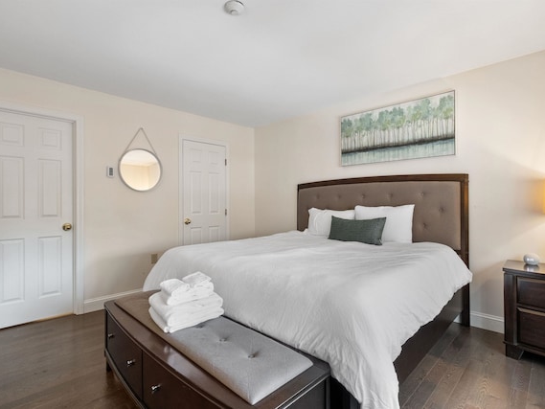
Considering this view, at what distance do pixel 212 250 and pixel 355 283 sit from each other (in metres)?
1.21

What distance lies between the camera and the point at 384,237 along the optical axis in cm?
286

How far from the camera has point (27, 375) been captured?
1923mm

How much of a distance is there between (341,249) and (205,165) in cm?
253

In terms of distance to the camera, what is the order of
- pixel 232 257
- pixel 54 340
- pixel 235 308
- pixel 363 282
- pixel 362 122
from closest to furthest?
pixel 363 282 < pixel 235 308 < pixel 232 257 < pixel 54 340 < pixel 362 122

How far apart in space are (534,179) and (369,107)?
1705mm

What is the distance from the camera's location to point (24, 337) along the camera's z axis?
250cm

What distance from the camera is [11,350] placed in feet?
7.46

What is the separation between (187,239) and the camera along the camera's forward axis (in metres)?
3.99

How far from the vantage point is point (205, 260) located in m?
2.04

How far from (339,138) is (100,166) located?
282 cm

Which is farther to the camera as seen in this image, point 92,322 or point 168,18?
point 92,322

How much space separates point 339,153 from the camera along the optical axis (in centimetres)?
372

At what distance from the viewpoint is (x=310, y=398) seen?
3.79 ft

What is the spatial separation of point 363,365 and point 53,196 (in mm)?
3226

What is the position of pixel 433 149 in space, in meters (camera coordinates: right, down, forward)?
(1.61, -0.54, 2.95)

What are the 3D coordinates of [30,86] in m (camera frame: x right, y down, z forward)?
(-2.32, -1.13, 2.79)

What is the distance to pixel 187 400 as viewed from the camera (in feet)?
3.77

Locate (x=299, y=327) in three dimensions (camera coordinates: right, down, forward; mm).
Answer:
(128, 588, 1408)

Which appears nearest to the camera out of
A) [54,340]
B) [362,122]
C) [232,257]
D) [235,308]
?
[235,308]

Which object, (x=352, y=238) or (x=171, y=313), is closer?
(x=171, y=313)

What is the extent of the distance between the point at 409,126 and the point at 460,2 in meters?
1.38
